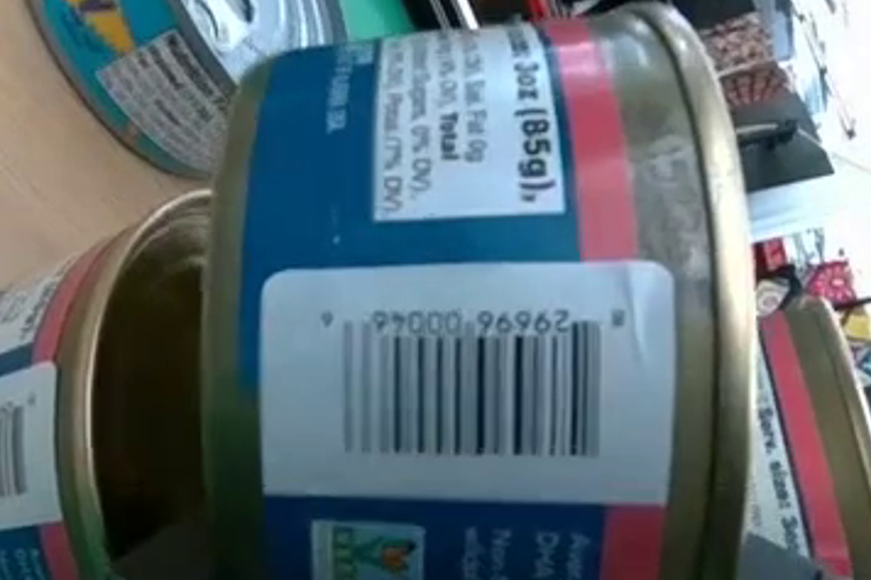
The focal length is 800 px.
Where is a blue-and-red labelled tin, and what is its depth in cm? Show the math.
Location: (478, 307)
Edges: (206, 365), (749, 365)
Span in pixels = 749 - 206 = 543 px
Real span ≈ 4.6 cm
Distance = focal length × real span / span in pixels = 800 × 4.6 / 543 = 6.8 cm
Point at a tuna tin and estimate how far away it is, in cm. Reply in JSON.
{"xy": [47, 441], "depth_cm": 9.5}
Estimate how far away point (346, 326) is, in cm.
6.8
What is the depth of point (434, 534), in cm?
7.0
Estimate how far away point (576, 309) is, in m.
0.065
